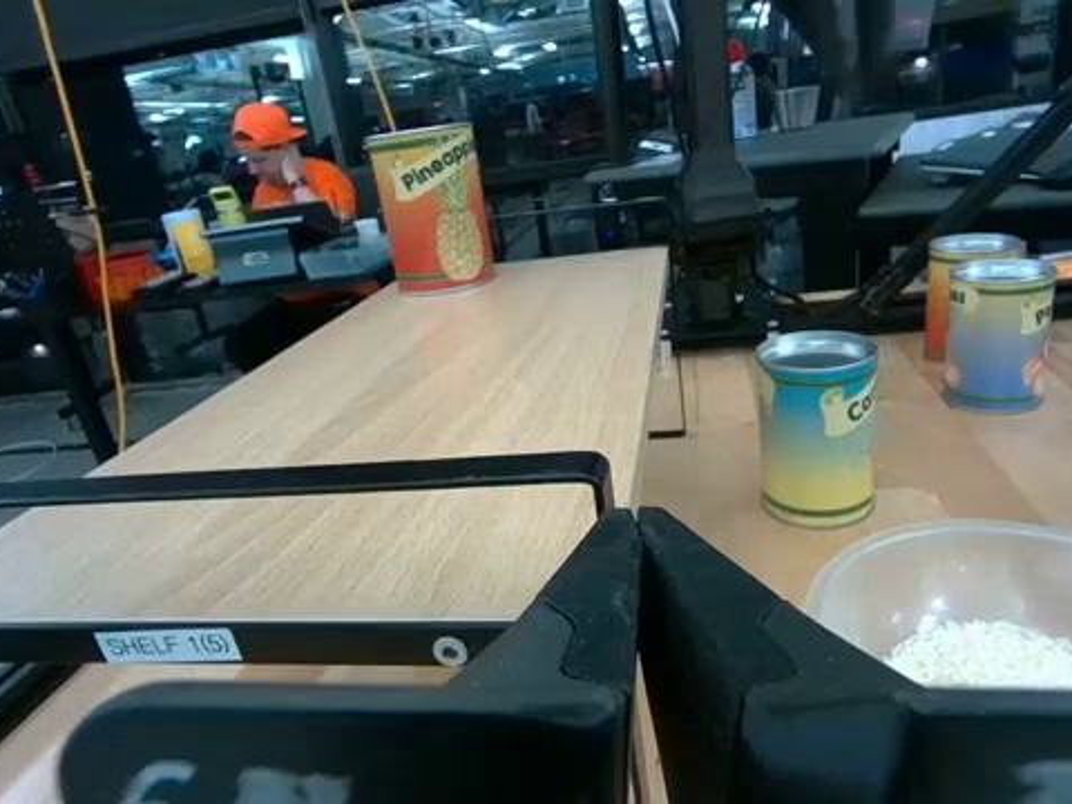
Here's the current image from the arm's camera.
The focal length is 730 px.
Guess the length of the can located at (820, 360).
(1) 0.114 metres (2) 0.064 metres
(1)

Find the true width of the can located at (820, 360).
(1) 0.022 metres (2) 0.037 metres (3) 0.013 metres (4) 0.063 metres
(4)

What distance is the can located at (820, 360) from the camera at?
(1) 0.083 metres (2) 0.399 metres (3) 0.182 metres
(2)

